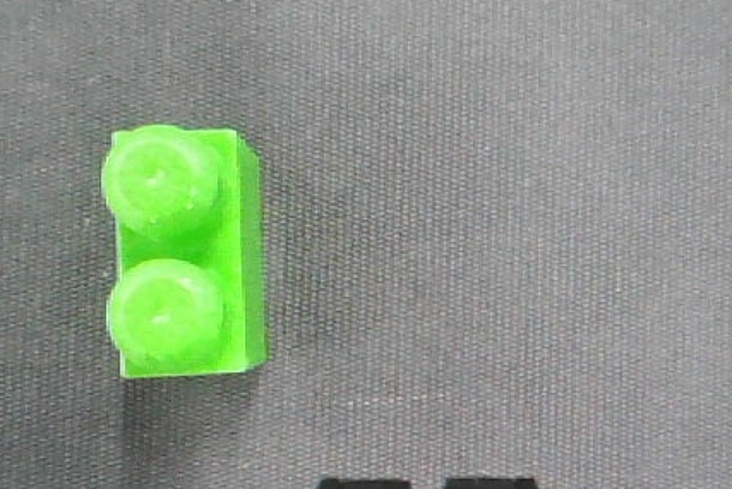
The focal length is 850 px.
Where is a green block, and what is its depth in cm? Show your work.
Pixel: (182, 187)
Edge pixels: (179, 128), (189, 375)
Apparent size = sqrt((189 - 179)^2 + (375 - 128)^2) = 247 px
True size ≈ 6.0 cm
Distance from the camera = focal length * true size / apparent size = 850 * 6.0 / 247 = 20.6 cm
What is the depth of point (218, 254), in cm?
21.7
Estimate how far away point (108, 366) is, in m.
0.25
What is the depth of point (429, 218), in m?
0.25
